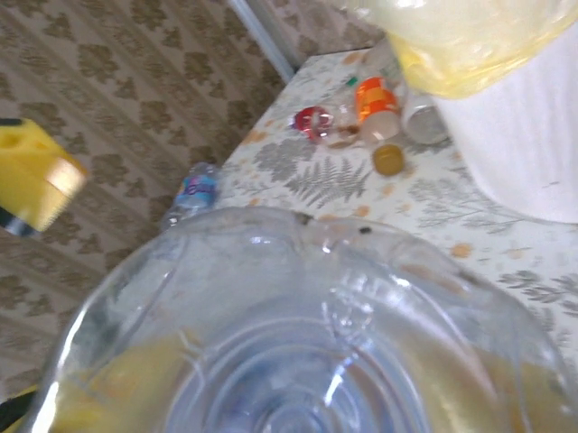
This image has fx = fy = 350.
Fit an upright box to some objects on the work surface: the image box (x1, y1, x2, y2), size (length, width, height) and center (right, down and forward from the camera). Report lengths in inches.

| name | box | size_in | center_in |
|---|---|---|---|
| yellow bottle cap | [372, 143, 405, 176] | [1.4, 0.8, 1.7] | [5.2, -2.8, 18.0] |

